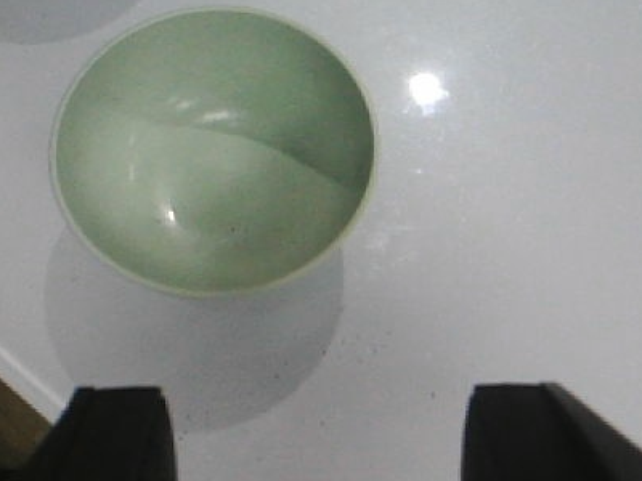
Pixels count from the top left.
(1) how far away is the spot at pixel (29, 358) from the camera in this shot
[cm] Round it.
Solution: 35cm
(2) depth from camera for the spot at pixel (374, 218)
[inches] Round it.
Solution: 15in
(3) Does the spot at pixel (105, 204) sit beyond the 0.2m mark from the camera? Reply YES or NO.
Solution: YES
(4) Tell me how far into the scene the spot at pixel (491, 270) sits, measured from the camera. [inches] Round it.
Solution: 15in
